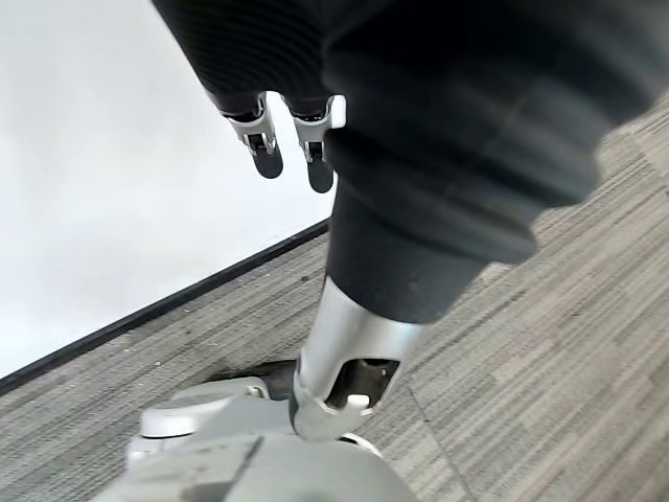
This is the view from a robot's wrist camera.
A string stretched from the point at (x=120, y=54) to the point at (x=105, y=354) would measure 0.438 metres.
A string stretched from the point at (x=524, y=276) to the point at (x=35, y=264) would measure 0.835 metres.
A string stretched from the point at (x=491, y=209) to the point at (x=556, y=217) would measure 0.891 metres.
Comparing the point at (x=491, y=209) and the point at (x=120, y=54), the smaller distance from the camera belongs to the point at (x=491, y=209).
